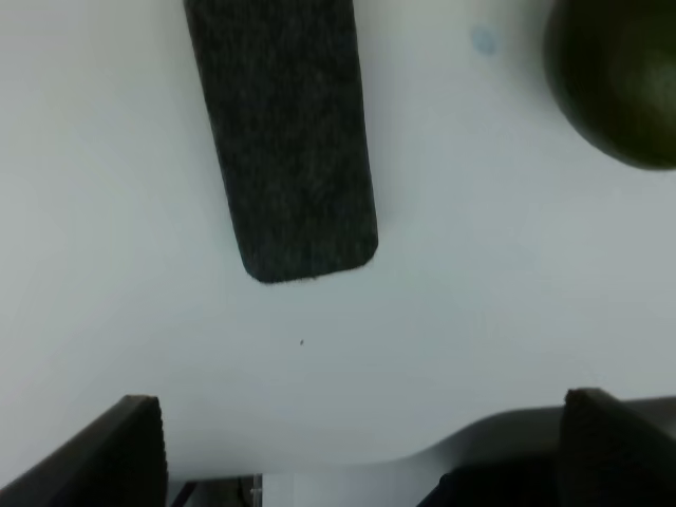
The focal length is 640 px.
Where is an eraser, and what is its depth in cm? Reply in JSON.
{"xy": [285, 137], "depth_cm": 20.6}
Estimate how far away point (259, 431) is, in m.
0.290
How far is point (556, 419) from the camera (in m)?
0.320
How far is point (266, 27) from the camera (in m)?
0.190
